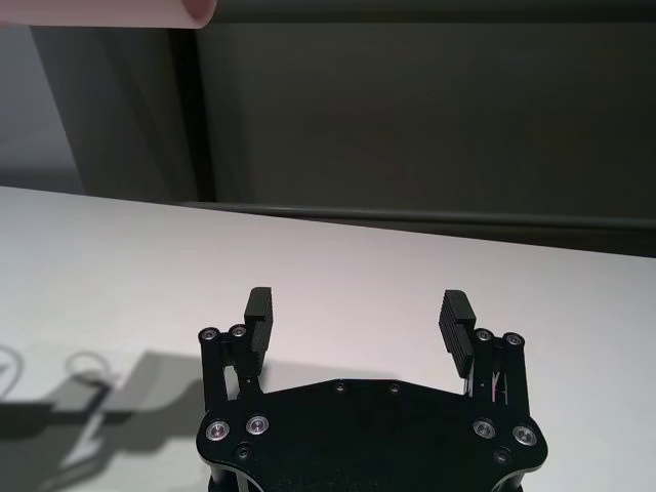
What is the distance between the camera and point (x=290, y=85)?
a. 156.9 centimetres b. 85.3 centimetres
b
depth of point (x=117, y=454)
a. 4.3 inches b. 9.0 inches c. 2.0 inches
b
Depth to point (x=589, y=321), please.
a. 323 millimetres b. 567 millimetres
a
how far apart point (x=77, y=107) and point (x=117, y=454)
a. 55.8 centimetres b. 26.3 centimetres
a
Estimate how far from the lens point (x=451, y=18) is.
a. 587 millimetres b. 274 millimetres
a
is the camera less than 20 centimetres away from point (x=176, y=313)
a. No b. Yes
a
